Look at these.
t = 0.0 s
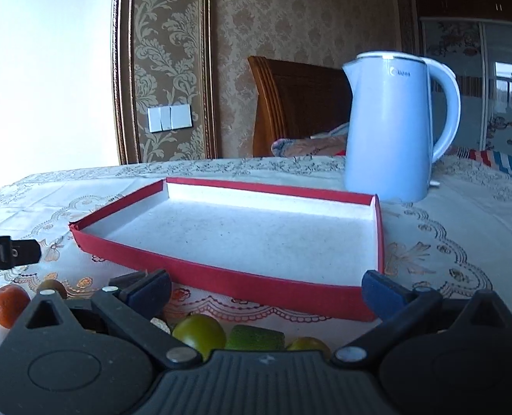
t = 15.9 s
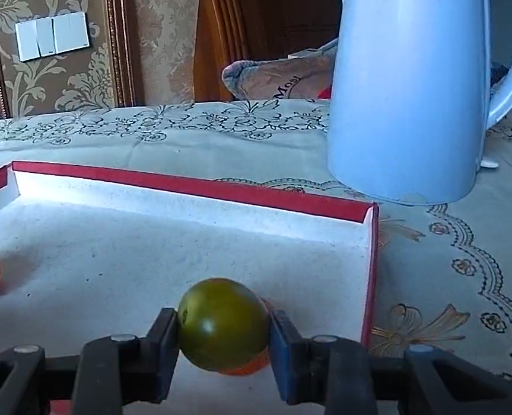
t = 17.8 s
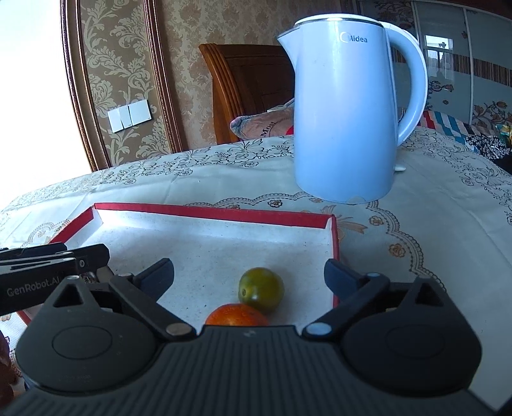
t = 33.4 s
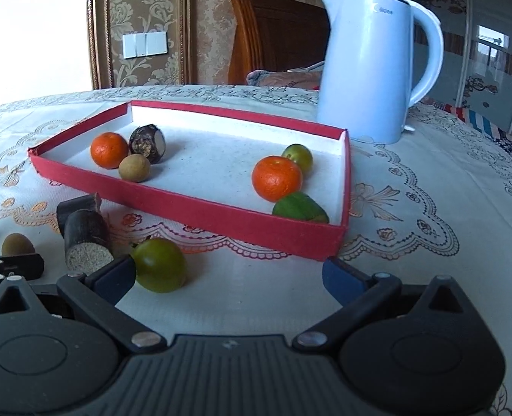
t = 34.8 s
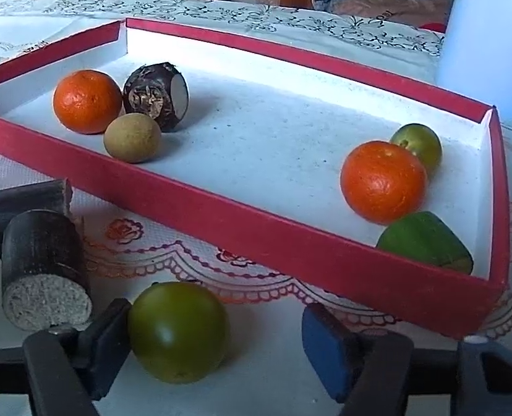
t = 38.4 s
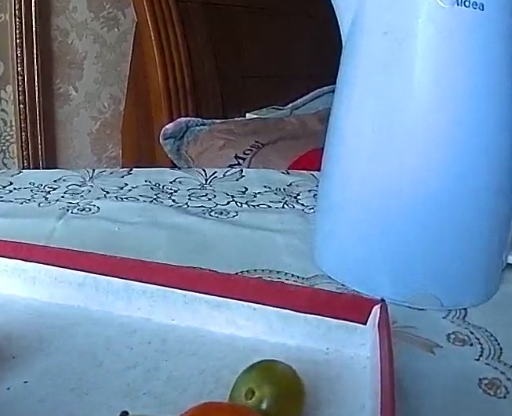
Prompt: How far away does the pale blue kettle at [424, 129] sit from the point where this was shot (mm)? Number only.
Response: 364

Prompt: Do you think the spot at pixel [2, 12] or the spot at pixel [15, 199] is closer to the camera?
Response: spot at pixel [15, 199]

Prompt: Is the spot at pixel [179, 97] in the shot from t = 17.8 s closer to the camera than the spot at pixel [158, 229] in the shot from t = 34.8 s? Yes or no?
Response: no

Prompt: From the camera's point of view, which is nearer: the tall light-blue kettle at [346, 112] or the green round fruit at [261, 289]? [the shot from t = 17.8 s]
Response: green round fruit

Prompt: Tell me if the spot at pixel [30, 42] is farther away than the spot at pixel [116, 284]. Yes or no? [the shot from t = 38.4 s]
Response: yes

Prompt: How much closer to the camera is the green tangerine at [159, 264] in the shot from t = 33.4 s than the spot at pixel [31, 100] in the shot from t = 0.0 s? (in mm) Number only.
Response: 578

